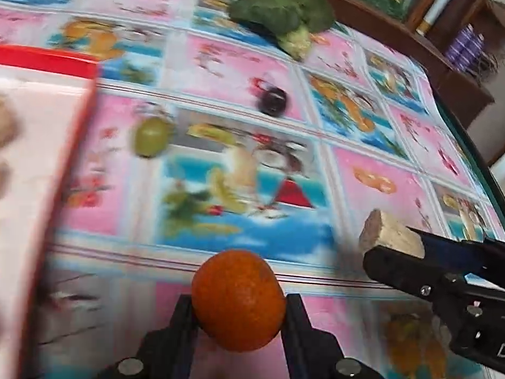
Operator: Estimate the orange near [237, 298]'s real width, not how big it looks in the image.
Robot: 30 millimeters
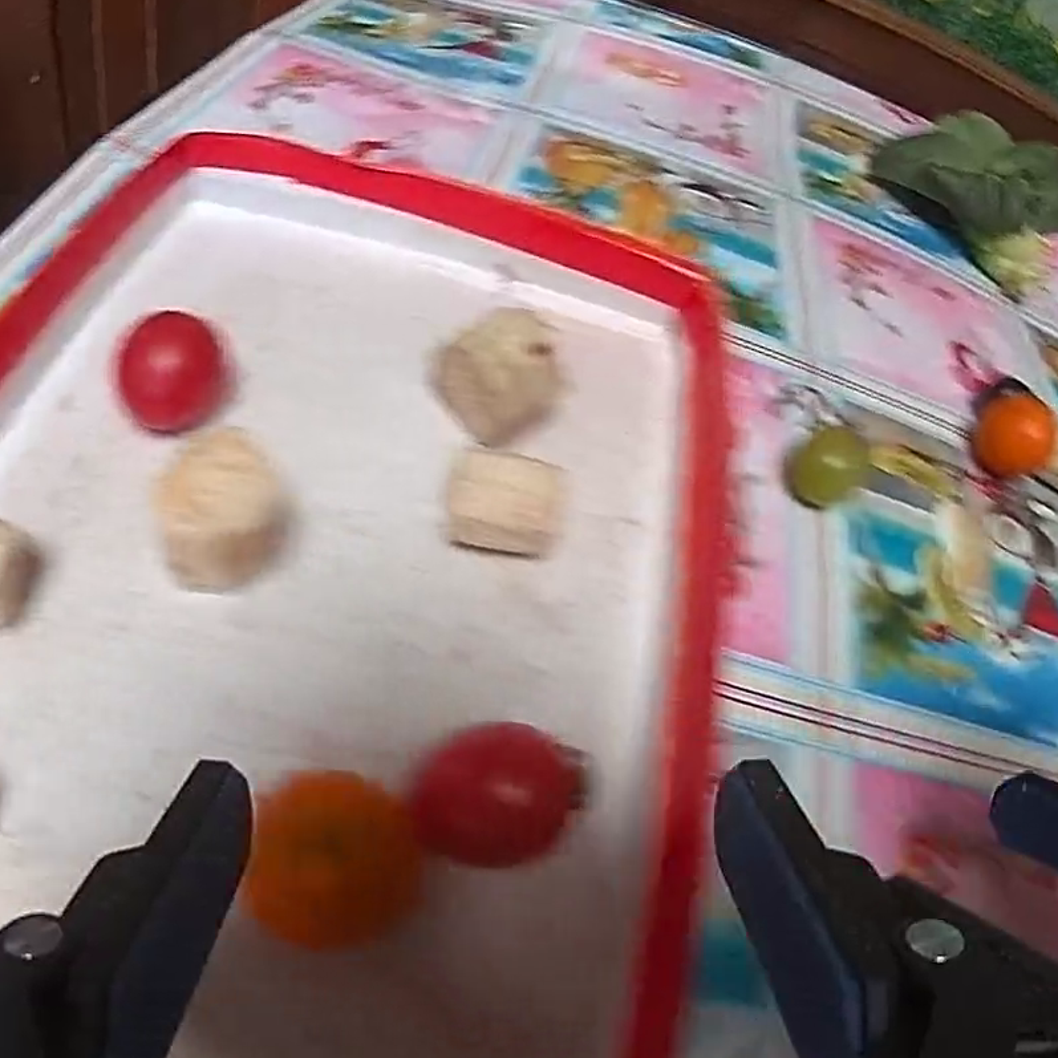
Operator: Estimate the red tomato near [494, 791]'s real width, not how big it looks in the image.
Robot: 34 millimeters
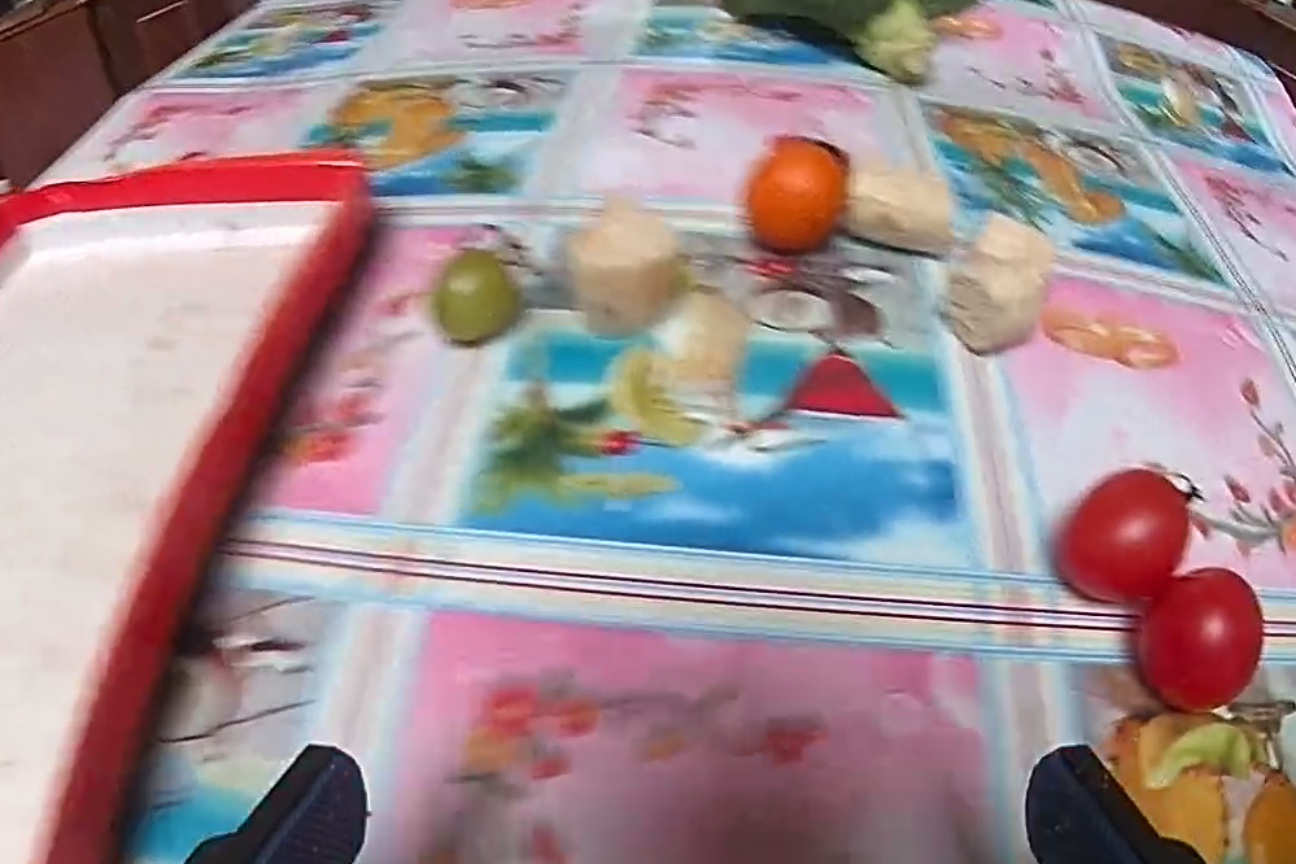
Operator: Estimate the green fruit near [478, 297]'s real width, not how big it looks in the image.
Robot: 24 millimeters
